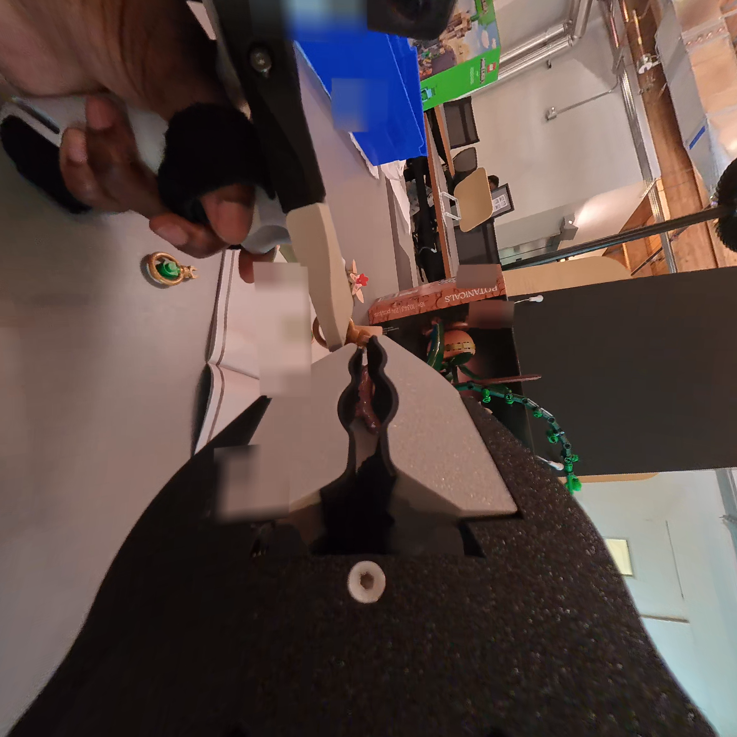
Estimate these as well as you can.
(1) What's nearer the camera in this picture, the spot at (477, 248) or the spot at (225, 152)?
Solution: spot at (225, 152)
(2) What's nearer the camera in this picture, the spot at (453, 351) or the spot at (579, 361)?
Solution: spot at (453, 351)
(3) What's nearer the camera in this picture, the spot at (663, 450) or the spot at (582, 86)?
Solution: spot at (663, 450)
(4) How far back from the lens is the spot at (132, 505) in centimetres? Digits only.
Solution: 14.6
